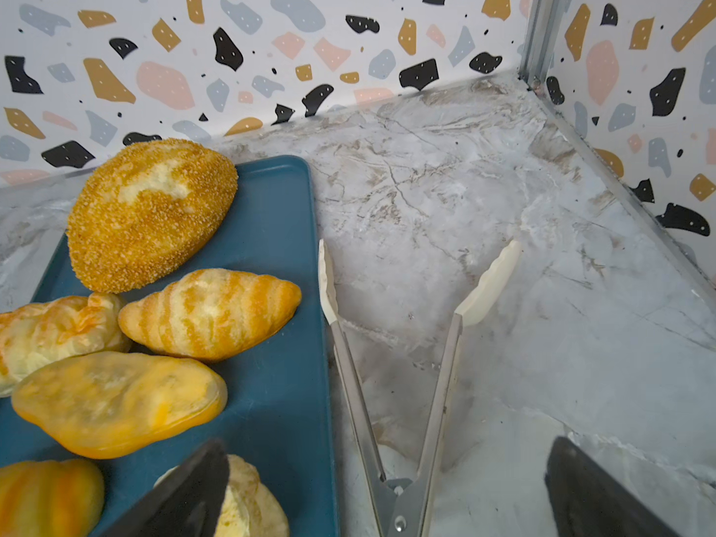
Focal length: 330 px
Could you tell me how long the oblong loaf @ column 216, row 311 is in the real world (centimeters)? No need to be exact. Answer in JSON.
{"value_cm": 12}

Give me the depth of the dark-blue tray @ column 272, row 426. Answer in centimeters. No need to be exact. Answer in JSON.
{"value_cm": 23}

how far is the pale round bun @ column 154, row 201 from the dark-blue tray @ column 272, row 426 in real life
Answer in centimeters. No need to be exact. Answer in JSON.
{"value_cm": 19}

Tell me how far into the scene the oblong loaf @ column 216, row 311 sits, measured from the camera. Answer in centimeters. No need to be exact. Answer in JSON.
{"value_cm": 24}

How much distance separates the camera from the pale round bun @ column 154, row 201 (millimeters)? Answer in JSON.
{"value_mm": 271}

